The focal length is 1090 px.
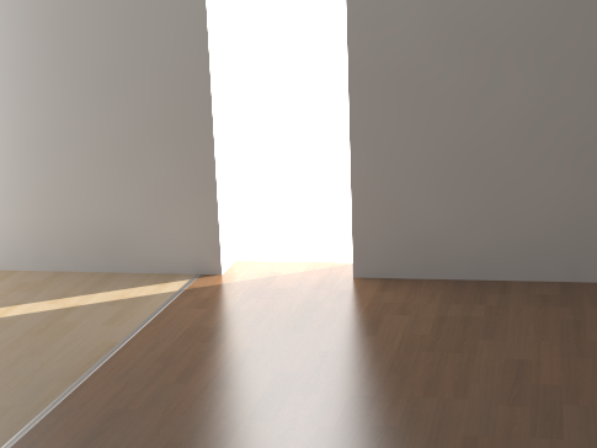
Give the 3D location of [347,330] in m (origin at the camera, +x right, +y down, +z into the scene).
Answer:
(0.21, 0.47, 4.81)

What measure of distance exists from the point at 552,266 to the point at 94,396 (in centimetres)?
244

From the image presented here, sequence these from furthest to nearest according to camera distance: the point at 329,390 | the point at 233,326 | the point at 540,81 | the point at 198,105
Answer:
the point at 198,105 → the point at 540,81 → the point at 233,326 → the point at 329,390

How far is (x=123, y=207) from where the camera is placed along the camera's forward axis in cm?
584

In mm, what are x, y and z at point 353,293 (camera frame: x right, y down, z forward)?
(266, 340, 5370)

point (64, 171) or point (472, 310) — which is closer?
point (472, 310)

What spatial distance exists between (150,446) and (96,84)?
261 cm

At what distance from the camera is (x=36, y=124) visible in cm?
584

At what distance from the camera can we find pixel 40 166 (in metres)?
5.89

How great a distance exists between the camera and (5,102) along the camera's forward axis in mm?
5845

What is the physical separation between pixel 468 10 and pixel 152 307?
2.04 meters

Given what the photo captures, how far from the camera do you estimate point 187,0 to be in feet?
18.1

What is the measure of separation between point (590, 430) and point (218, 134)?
2.70 meters

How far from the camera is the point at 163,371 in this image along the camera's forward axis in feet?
14.3

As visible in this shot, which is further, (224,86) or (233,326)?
(224,86)

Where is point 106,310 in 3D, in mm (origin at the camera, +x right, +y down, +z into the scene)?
(-930, 420, 5225)

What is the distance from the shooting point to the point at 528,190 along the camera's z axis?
538 centimetres

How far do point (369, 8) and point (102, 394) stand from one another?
2.34m

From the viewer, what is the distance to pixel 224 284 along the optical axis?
5607 mm

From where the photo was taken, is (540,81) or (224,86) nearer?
(540,81)

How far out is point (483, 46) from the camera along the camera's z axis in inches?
208

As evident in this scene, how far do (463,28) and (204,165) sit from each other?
1.45 m

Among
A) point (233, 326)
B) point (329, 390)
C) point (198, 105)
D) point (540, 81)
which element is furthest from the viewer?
point (198, 105)
